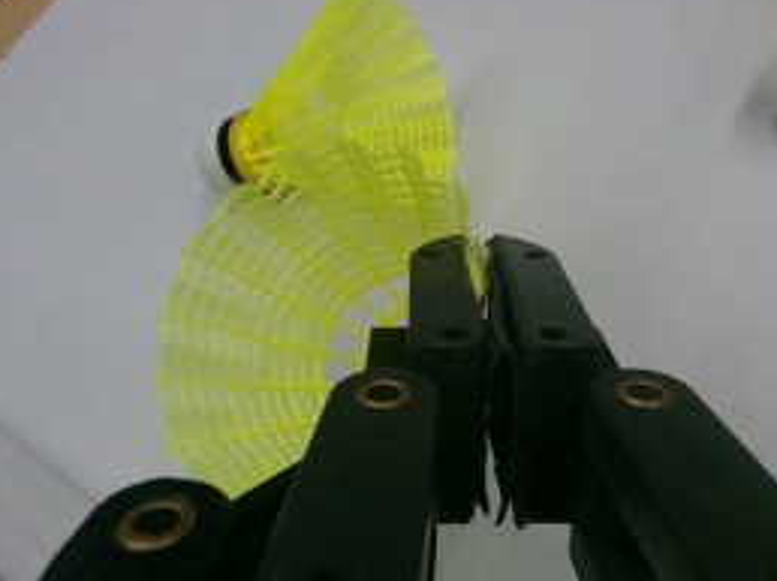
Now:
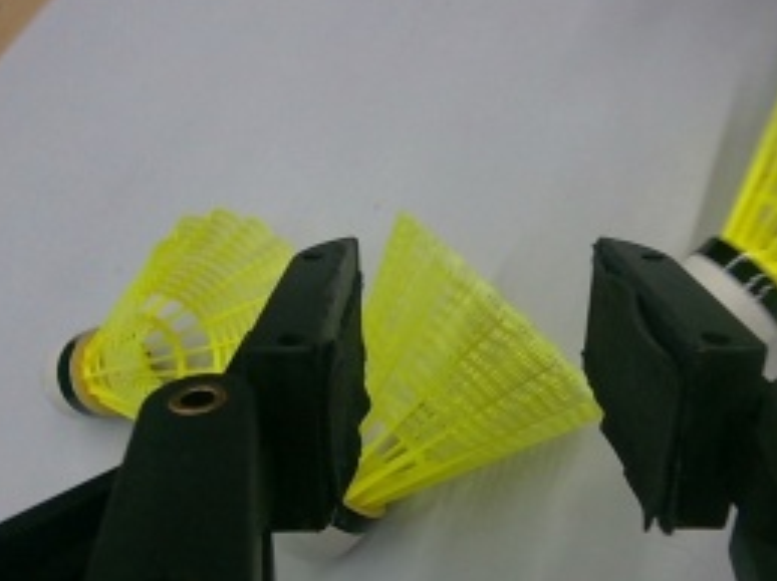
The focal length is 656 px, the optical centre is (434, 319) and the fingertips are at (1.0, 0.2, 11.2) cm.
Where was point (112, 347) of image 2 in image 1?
[263, 130]
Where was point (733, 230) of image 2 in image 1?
out of view
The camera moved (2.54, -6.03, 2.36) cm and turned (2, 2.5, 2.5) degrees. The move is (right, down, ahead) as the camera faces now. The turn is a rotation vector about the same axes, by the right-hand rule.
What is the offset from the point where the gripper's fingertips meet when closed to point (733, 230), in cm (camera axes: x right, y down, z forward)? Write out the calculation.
Same point in image 1: out of view, so can't triangulate
Depth by eye ≈ 15.1 cm
Right of the camera = (x - centre x) × depth / focal length = (733 - 434) × 15.1 / 656 = 6.9 cm
Down from the camera = (y - centre y) × depth / focal length = (230 - 319) × 15.1 / 656 = -2.0 cm
From the fingertips = (right, down, depth) - fingertips = (6.9, -2.0, 15.1) - (1.0, 0.2, 11.2) = (5.9, -2.2, 3.9) cm
Between the fingers? no
